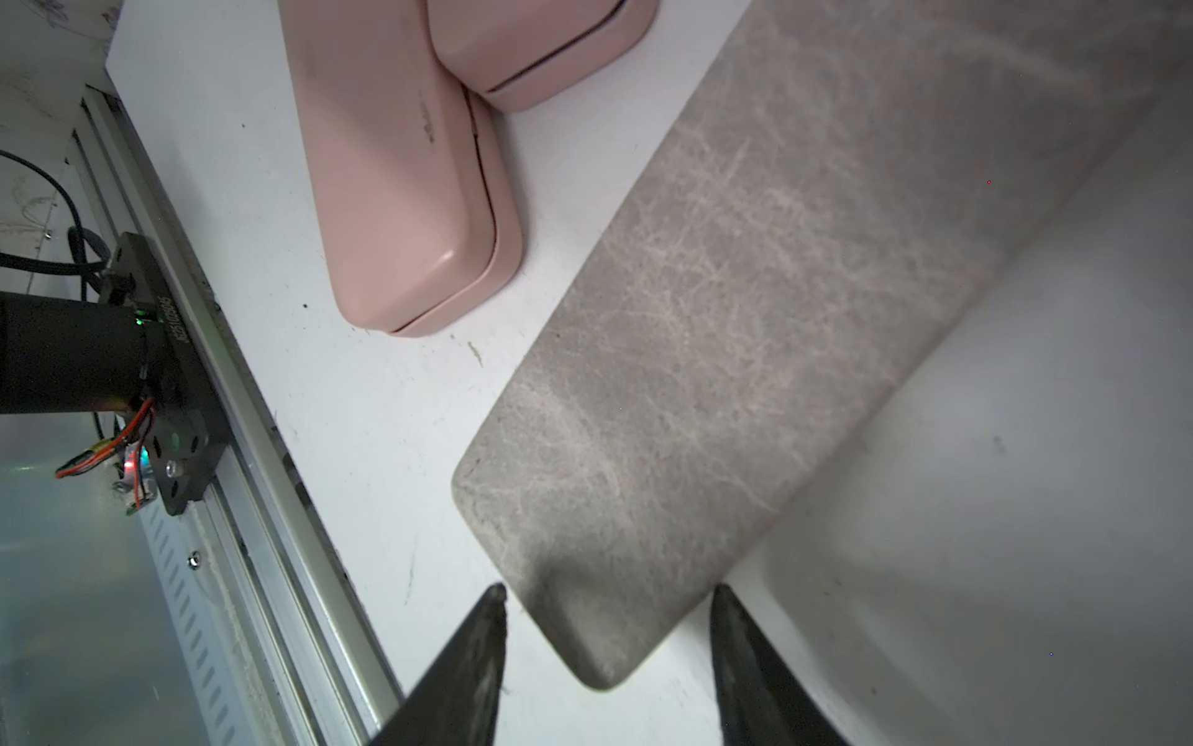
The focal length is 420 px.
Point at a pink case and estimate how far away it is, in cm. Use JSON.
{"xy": [420, 229], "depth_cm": 13.1}
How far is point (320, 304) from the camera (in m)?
0.203
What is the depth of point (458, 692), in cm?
6.7
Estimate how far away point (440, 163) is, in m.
0.125
